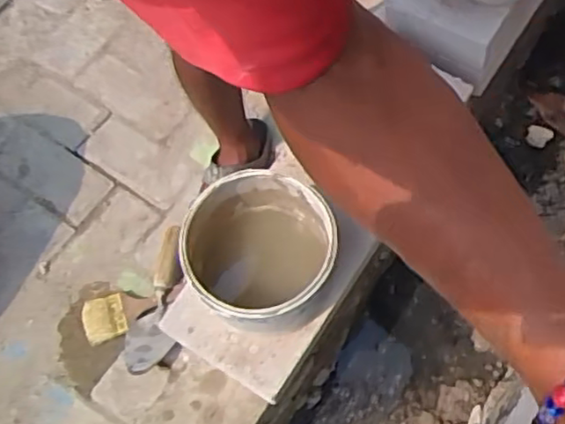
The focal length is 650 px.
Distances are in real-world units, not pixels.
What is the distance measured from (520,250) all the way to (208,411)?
30.53 inches

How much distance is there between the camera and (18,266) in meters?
1.046

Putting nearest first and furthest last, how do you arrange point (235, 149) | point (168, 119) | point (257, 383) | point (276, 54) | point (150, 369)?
point (276, 54), point (257, 383), point (150, 369), point (235, 149), point (168, 119)

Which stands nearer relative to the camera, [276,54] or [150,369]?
[276,54]

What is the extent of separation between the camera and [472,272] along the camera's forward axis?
27.8 centimetres

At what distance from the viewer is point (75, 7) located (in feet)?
4.159

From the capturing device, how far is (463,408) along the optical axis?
1.253m

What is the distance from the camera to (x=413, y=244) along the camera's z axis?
297 mm

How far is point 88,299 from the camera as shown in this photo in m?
1.068

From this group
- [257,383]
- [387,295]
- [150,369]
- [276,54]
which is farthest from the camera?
[387,295]

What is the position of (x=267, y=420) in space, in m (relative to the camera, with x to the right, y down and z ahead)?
(-0.022, 0.331, 1.027)

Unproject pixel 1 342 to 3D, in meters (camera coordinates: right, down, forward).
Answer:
(-0.422, 0.198, 1.011)

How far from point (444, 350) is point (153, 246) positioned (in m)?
0.640

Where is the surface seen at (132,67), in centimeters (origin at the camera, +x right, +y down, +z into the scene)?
(-27.3, -26.4, 122.8)

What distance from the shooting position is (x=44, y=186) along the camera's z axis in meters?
1.132

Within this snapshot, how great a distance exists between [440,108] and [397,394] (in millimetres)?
1055

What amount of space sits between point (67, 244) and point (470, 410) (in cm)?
81.1

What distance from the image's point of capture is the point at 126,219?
1.106 metres

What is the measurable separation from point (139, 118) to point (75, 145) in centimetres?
12.2

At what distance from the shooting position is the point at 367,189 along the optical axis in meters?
0.308

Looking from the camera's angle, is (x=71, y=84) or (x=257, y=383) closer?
(x=257, y=383)

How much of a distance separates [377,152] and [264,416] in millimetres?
771

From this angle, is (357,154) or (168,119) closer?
(357,154)
